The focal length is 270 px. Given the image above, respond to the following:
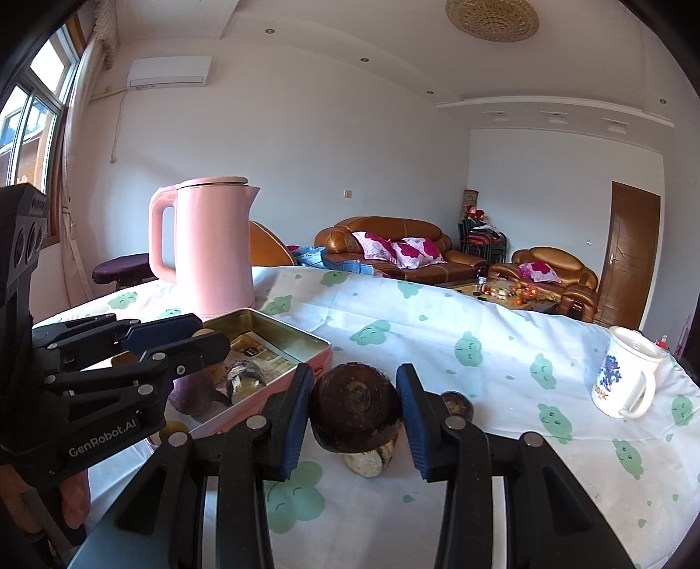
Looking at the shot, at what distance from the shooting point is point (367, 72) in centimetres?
247.2

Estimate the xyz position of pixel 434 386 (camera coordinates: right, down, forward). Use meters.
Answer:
(0.092, 0.096, 0.285)

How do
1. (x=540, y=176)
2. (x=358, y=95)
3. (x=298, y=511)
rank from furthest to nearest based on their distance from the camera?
(x=540, y=176) > (x=358, y=95) > (x=298, y=511)

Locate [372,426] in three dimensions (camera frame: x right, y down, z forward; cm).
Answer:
(0.7, 4.9, 9.7)

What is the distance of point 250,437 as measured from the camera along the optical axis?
0.226ft

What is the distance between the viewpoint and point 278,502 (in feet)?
0.460

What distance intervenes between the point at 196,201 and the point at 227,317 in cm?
18.1

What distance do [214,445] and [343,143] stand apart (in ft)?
10.477

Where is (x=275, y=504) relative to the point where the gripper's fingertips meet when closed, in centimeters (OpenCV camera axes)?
(-5.4, 10.1, 0.9)

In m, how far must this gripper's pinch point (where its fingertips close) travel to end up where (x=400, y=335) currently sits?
0.270

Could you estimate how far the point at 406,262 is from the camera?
8.771 ft

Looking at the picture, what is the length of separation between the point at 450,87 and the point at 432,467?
4.141 m

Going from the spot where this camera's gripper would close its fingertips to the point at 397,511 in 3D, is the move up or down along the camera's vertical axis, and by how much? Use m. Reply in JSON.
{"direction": "down", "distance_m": 0.107}

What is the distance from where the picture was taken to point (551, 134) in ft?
8.860

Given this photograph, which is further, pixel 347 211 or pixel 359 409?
pixel 347 211

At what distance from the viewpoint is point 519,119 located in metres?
2.804

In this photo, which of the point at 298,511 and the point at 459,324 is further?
the point at 459,324

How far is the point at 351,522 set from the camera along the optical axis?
13.1 centimetres

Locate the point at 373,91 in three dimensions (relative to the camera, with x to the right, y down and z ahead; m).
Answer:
(0.258, -2.658, 2.626)

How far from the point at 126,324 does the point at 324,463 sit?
17.3cm

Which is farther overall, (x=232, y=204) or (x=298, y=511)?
(x=232, y=204)

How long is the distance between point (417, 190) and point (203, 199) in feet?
12.041

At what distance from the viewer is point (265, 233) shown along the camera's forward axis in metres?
1.439

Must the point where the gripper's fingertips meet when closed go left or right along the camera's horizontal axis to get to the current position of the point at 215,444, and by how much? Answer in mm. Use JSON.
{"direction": "left", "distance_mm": 45}

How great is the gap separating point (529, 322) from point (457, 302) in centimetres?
12.4

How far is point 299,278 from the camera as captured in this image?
489 millimetres

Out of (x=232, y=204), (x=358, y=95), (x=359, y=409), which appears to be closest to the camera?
(x=359, y=409)
